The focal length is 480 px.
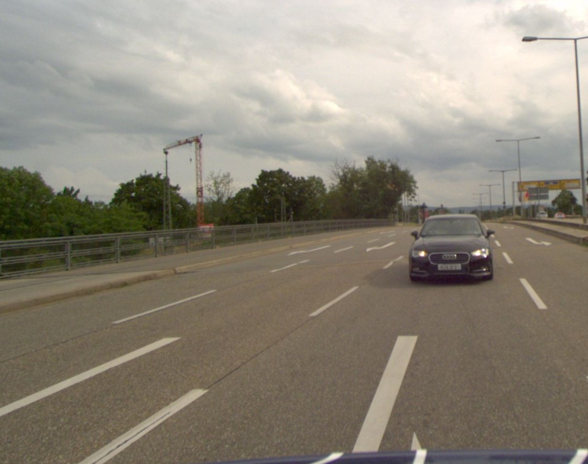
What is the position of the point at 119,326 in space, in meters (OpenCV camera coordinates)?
(-2.67, 1.55, 9.04)

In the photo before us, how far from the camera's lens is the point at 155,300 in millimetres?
11533

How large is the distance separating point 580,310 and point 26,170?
84800 millimetres

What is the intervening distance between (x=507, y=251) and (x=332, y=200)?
6452cm

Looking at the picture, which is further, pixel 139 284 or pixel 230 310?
pixel 139 284

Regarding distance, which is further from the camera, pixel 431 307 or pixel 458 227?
pixel 458 227

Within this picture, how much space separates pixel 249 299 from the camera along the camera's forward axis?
1052cm

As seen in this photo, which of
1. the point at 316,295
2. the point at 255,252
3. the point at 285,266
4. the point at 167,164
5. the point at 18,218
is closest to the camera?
the point at 316,295

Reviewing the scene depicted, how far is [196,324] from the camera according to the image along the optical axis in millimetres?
8437

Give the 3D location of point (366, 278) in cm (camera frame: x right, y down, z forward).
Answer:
(189, 116, 1188)

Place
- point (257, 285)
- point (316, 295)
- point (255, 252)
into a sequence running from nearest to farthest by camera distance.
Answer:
point (316, 295) → point (257, 285) → point (255, 252)

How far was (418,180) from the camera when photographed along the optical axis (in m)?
70.4

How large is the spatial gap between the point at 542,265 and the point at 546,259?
1.45 m

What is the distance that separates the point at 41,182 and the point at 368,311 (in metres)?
80.2

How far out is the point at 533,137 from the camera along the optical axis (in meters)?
54.1

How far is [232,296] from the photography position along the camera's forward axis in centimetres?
1108

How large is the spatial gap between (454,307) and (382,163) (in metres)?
61.5

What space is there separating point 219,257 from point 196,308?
1024 cm

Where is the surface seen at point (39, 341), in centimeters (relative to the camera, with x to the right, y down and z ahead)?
(-357, 160, 849)

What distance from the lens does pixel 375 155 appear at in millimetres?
68998

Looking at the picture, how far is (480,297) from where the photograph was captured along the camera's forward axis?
8.16 metres

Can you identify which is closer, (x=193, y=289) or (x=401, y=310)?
(x=401, y=310)

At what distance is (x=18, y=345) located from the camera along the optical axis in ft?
27.4
